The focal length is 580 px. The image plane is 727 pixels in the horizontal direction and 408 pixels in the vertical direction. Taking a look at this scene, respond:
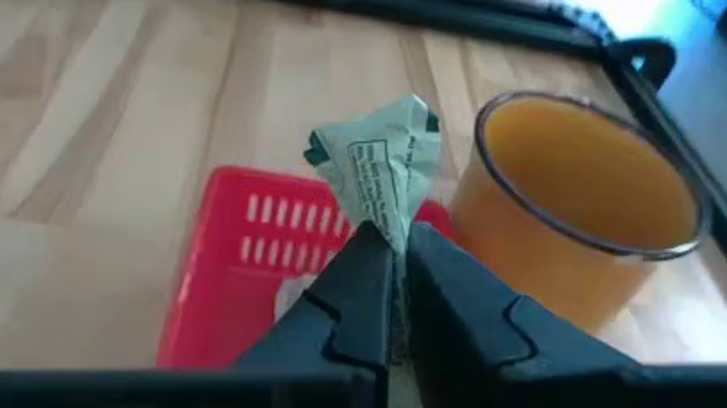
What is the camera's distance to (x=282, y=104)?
400 mm

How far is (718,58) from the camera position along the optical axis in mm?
2825

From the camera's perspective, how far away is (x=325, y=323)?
0.07m

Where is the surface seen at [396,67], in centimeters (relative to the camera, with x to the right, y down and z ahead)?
(2.7, -11.3, 47.5)

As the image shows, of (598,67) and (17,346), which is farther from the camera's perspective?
(598,67)

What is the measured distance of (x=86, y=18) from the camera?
41.6cm

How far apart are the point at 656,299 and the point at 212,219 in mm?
266

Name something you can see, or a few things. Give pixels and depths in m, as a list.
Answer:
- amber cup (582, 201): 0.319 m

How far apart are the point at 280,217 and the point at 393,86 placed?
207mm

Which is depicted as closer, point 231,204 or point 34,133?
point 231,204

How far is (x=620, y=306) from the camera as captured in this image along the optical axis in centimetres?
27.4

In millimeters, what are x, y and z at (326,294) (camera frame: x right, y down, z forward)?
(-5, 11, 77)

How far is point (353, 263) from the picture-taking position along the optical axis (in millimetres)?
87

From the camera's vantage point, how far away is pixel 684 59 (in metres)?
2.71

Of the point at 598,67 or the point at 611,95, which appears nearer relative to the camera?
the point at 611,95

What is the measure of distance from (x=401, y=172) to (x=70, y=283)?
8.64 inches

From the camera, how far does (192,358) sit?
0.761 feet

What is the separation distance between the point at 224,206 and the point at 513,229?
0.421ft
